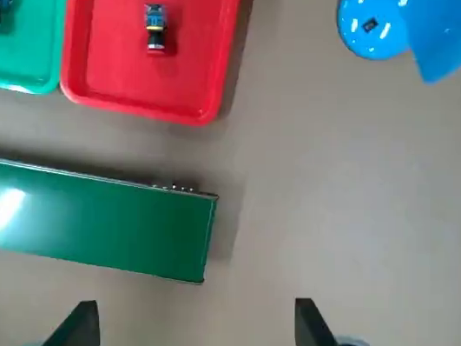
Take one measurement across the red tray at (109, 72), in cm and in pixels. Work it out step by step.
Real span ≈ 26.1 cm
Opposite edges: (65, 34), (229, 50)
Apparent span = √((229 − 65)² + (50 − 34)²) = 165 px
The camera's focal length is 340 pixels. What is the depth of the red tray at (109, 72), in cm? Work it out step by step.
Depth = focal length × real span / apparent span = 340 × 26.1 / 165 = 53.8 cm
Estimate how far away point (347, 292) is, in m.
0.663
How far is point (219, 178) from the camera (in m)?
0.612
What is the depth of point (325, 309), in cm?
67.1
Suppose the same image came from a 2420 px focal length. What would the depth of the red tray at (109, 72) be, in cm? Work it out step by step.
Depth = focal length × real span / apparent span = 2420 × 26.1 / 165 = 382.8 cm
